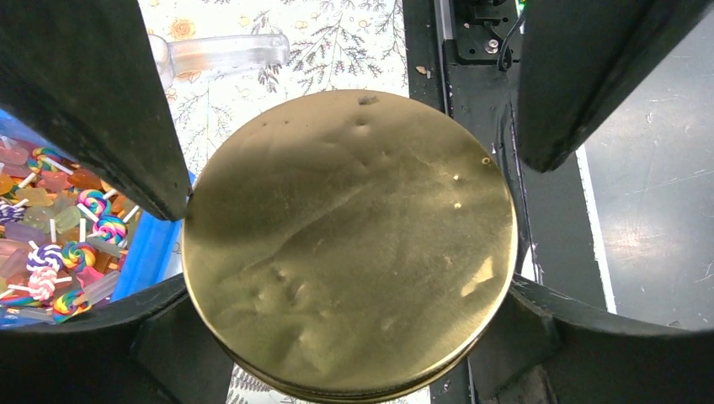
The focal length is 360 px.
1. Of the gold tin @ <349, 244> and the point at <661, 82>, which lies nearer to the camera? Use a full sentence.
Checking the gold tin @ <349, 244> against the point at <661, 82>, the one with less depth is the gold tin @ <349, 244>.
2. How much distance separates the camera from the point at <692, 47> in cm? No need to be exact. Use a full sentence.
The camera sees the point at <692, 47> at a depth of 39 cm.
3. What is the distance between the camera and the blue tray @ <150, 252> in cm? No need to be exact. Use a full sentence.
The camera's distance to the blue tray @ <150, 252> comes out to 28 cm.
4. Guess how far the point at <216, 56> is from the lens. Answer in cm. No need to be exact. Use a full sentence.
The distance from the camera to the point at <216, 56> is 38 cm.
5. distance from camera to the point at <311, 310> in cm? No need to be exact. Use a full sentence.
From the viewpoint of this photo, the point at <311, 310> is 8 cm away.
6. depth check: the point at <280, 287> beyond the floral cloth @ <354, 42>?
No
7. What's the camera's distance to the point at <398, 267> in cm? No need to be exact. Use a full sentence.
From the lens, the point at <398, 267> is about 8 cm away.
8. is the point at <277, 284> further away than 19 cm from cam
No
